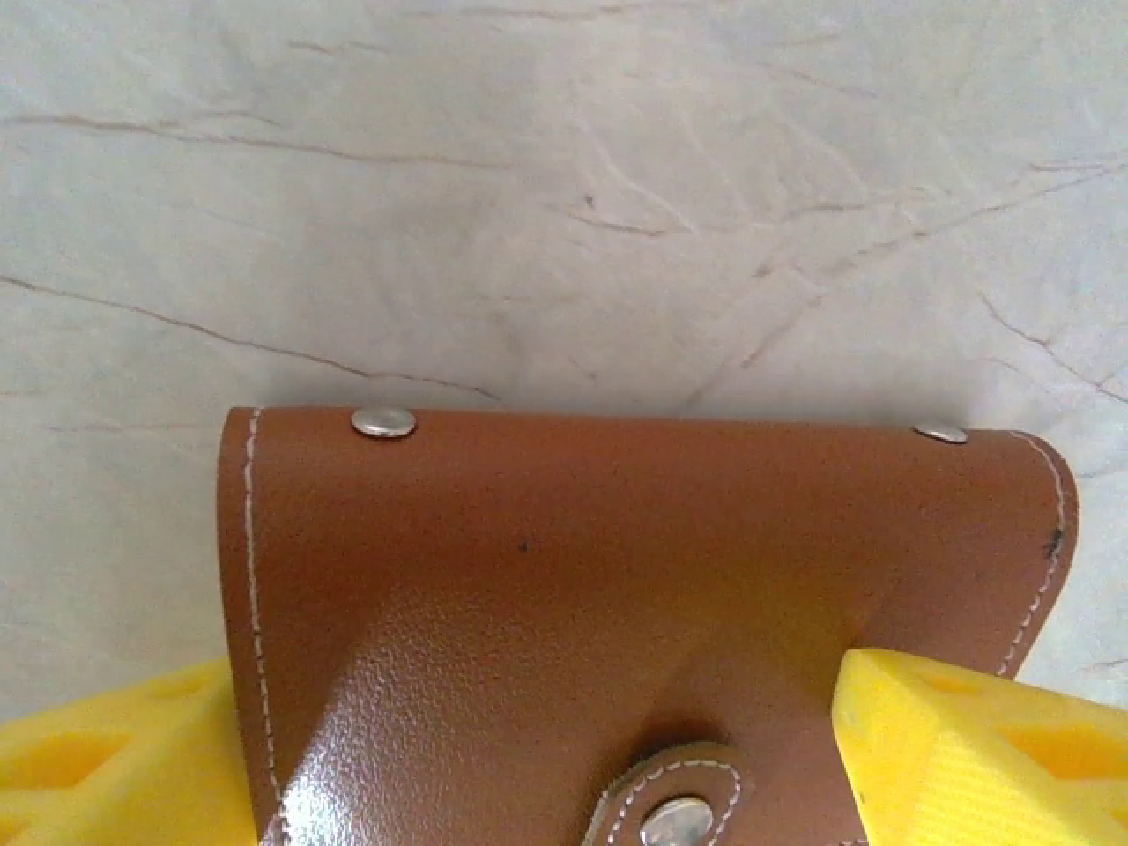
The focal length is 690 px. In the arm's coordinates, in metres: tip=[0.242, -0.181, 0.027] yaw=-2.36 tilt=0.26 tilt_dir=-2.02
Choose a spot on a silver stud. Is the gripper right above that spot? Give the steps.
Silver stud: at (679, 816)
Going straight down, the gripper lands at: (559, 687)
Gap right in the picture ≈ 0.013 m
Gap up in the picture ≈ -0.015 m
Picture right, in the arm's axes = (cos(yaw), sin(yaw)) = (cos(-2.36), sin(-2.36)) = (-0.710, -0.704)
Picture up, in the arm's axes = (-sin(yaw), cos(yaw)) = (0.704, -0.710)
Move = gap right * picture right + gap up * picture up = 0.013 * (-0.710, -0.704) + (-0.015) * (0.704, -0.710) = (-0.020, 0.001) m
Target = tip + move = (0.242, -0.181) + (-0.020, 0.001) = (0.222, -0.180) m
Length of the move = sqrt((-0.020)^2 + 0.001^2) = 0.02002 m
Lined up (within 0.02 m)? 0.02002 >= 0.02, so no
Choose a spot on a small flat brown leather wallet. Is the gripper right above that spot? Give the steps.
Small flat brown leather wallet: at (582, 584)
Going straight down, the gripper lands at: (559, 687)
Gap right in the picture ≈ 0.001 m
Gap up in the picture ≈ 0.022 m
Picture right, in the arm's axes = (cos(yaw), sin(yaw)) = (cos(-2.36), sin(-2.36)) = (-0.710, -0.704)
Picture up, in the arm's axes = (-sin(yaw), cos(yaw)) = (0.704, -0.710)
Move = gap right * picture right + gap up * picture up = 0.001 * (-0.710, -0.704) + 0.022 * (0.704, -0.710) = (0.015, -0.016) m
Target = tip + move = (0.242, -0.181) + (0.015, -0.016) = (0.257, -0.197) m
Length of the move = sqrt(0.015^2 + (-0.016)^2) = 0.022 m
Lined up (within 0.02 m)? 0.022 >= 0.02, so no
